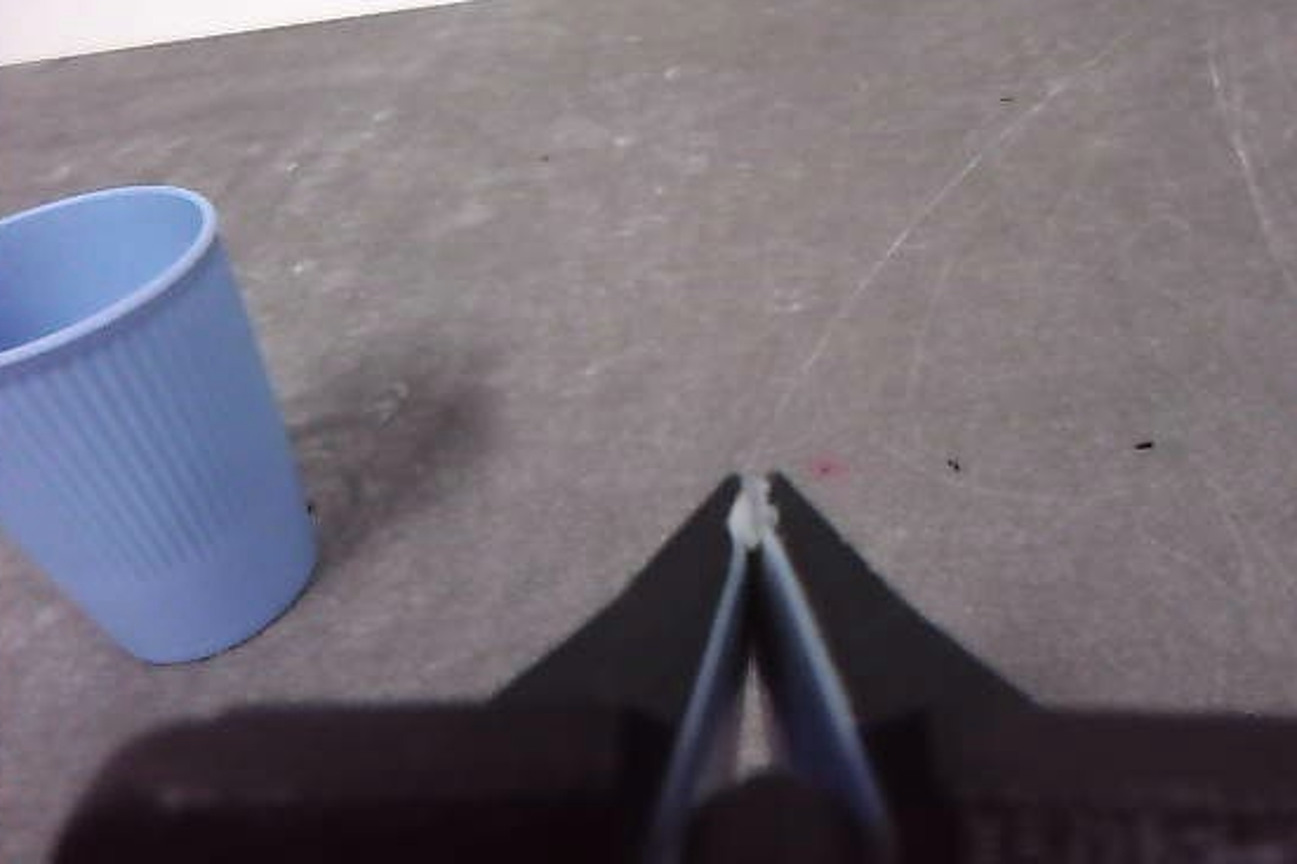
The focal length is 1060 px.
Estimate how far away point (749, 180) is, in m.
0.46
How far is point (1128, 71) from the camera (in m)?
0.49
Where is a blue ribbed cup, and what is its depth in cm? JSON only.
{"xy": [142, 476], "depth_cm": 24.4}
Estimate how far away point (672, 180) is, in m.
0.47
